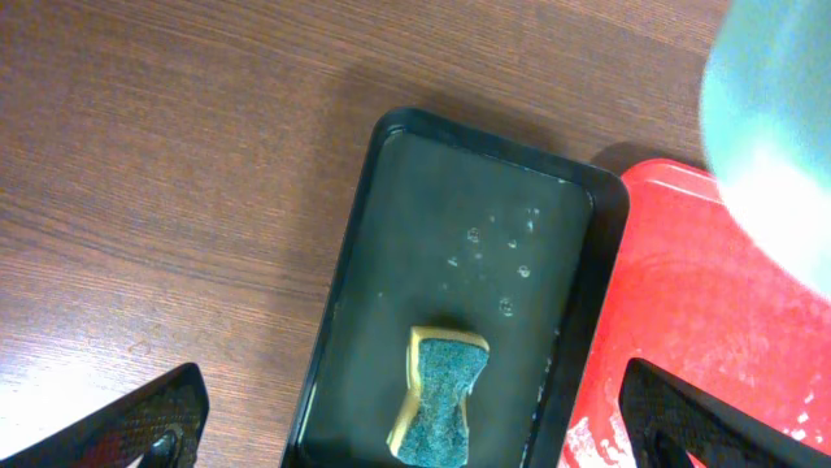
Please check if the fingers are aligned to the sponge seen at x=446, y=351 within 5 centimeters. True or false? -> False.
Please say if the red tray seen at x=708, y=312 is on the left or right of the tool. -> Right, judging by the image.
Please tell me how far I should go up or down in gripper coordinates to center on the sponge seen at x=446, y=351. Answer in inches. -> You'd move 5 inches down.
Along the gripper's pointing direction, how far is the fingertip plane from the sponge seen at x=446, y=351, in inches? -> Something like 6 inches.
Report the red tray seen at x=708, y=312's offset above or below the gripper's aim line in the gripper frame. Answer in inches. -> It's 6 inches down in the gripper's frame.
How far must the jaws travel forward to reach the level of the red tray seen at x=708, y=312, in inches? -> About 9 inches.
